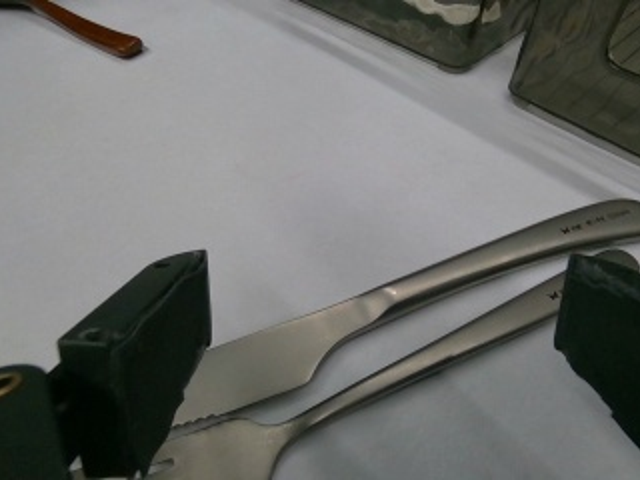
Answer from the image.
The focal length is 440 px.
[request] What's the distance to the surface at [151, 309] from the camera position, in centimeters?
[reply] approximately 7.3cm
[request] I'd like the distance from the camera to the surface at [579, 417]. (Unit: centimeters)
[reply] approximately 11.5cm
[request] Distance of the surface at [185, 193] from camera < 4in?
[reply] nope
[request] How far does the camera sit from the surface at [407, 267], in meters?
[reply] approximately 0.149m
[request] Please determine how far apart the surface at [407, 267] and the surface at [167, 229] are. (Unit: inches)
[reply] approximately 3.6in
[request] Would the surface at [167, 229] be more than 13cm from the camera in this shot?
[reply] yep
